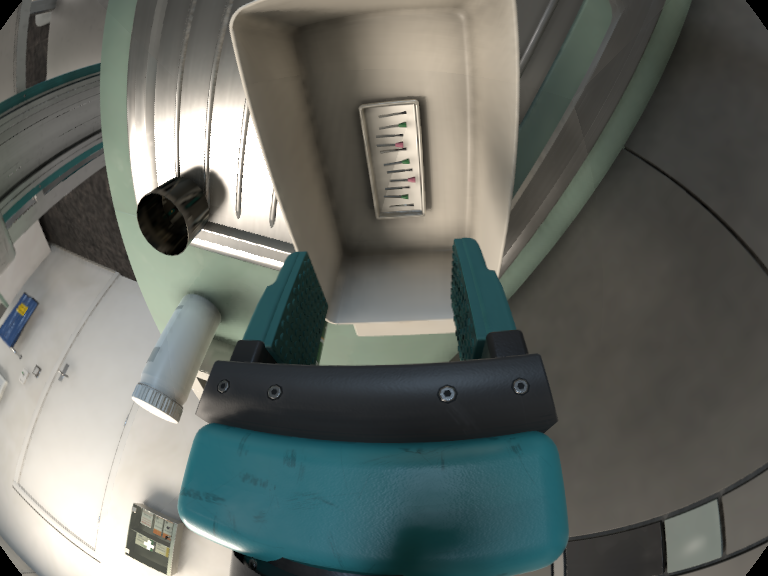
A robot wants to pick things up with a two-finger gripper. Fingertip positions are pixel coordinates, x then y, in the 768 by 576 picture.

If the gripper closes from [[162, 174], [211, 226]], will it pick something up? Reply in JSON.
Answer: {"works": true}

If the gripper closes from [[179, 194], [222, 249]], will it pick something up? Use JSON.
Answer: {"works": false, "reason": "slips"}

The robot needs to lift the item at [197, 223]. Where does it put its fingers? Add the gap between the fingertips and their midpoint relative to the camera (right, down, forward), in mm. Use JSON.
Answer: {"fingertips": [[167, 171], [210, 226]], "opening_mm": 86, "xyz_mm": [-221, -100, 251]}

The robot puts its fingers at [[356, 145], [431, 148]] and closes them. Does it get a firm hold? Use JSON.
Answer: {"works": true}

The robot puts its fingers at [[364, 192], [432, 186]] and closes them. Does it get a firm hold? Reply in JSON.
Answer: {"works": true}

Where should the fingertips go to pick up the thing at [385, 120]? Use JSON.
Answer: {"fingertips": [[356, 164], [434, 158]]}

